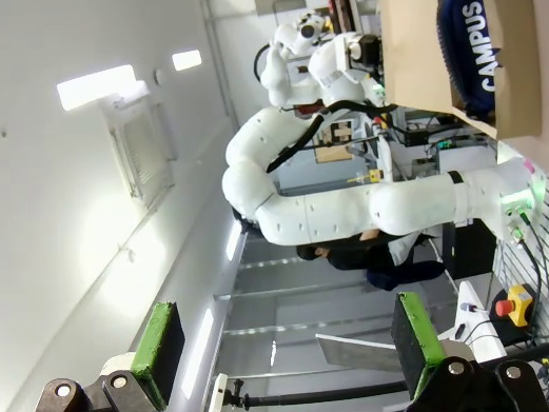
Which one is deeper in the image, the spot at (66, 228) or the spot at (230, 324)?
spot at (230, 324)

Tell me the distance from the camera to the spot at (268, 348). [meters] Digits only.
3.48

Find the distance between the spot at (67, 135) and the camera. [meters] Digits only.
2.03

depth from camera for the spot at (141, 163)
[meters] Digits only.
2.91

